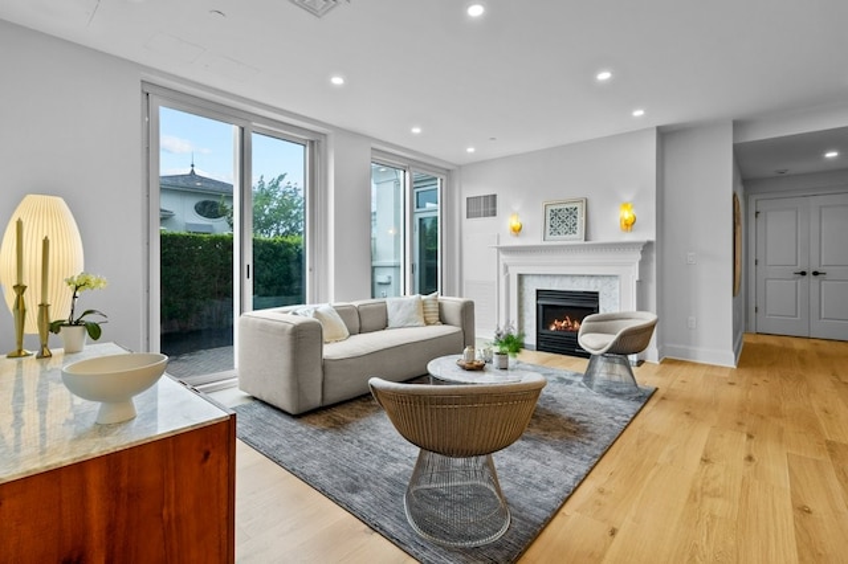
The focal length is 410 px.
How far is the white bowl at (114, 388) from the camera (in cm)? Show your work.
Opposite edges: (61, 376), (168, 363)
True span ≈ 25.2 cm
Apparent span = √((168 - 61)² + (376 - 363)²) = 108 px
Depth = focal length · true span / apparent span = 410 · 25.2 / 108 = 95.7 cm
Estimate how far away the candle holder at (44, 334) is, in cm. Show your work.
Opposite edges: (44, 302), (44, 358)
True span ≈ 22.5 cm
Apparent span = 358 - 302 = 56 px
Depth = focal length · true span / apparent span = 410 · 22.5 / 56 = 164.7 cm
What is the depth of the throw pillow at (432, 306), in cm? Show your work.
Opposite edges: (430, 294), (432, 325)
True span ≈ 33.8 cm
Apparent span = √((432 - 430)² + (325 - 294)²) = 31 px
Depth = focal length · true span / apparent span = 410 · 33.8 / 31 = 447.0 cm
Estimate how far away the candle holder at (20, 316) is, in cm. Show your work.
Opposite edges: (19, 283), (19, 358)
True span ≈ 30.2 cm
Apparent span = 358 - 283 = 75 px
Depth = focal length · true span / apparent span = 410 · 30.2 / 75 = 165.1 cm
